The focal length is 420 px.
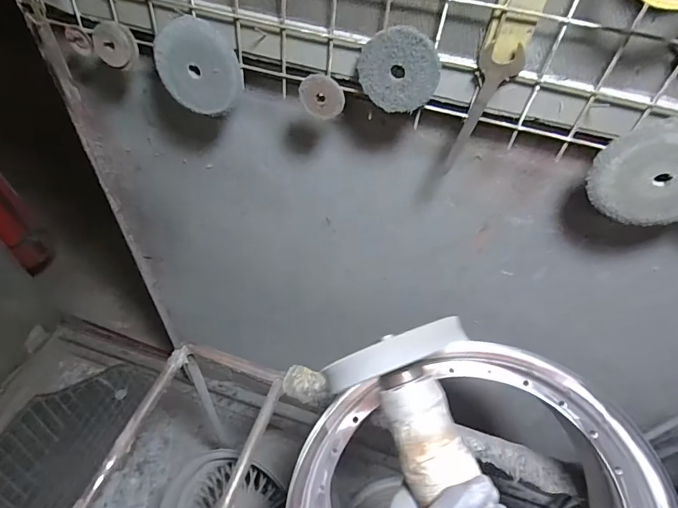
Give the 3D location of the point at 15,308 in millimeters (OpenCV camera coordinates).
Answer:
(-962, 162, 1247)

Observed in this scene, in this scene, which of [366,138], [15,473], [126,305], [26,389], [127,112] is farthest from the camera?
[126,305]

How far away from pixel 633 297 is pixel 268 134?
2.022ft

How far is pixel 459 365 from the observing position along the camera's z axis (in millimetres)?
523

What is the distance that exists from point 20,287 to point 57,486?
0.577 metres

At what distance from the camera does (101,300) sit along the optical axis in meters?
1.566

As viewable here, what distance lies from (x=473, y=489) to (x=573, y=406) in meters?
0.214

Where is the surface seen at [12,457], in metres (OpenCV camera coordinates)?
(-0.908, 0.567, 1.169)

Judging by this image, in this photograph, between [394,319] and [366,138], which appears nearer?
[366,138]

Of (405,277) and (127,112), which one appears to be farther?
(405,277)

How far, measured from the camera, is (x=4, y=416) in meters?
1.220

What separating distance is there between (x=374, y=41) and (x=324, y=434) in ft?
1.445

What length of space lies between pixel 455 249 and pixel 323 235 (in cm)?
22.7

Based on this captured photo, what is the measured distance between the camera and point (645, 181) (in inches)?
17.83

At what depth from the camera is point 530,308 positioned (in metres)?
0.723

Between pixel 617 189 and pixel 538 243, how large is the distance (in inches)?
6.86

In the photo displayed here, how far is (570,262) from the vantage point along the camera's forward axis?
25.39 inches

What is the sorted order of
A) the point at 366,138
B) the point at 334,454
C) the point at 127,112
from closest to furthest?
the point at 334,454 < the point at 366,138 < the point at 127,112

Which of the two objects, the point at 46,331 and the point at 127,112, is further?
the point at 46,331

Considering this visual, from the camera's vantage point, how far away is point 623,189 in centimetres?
46.7

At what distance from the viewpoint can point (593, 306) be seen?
0.695 m

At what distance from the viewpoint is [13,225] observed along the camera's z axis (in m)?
1.121

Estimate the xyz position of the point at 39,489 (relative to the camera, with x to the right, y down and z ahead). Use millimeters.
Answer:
(-816, 641, 1144)
